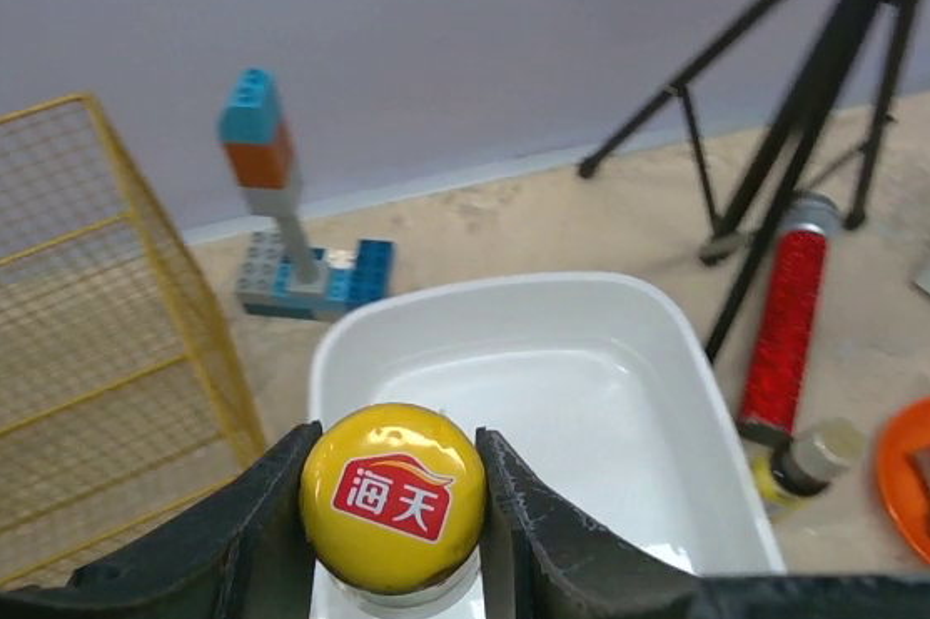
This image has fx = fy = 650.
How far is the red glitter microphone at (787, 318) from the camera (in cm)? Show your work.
Physical span ≈ 3.7 cm
Opposite edges: (763, 313), (811, 324)
Span in the image = √((811 - 763)² + (324 - 313)²) = 49 px
Depth = focal length × physical span / span in the image = 650 × 3.7 / 49 = 49.1 cm
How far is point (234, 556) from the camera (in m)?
0.08
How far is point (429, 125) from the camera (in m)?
0.60
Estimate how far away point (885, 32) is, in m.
0.64
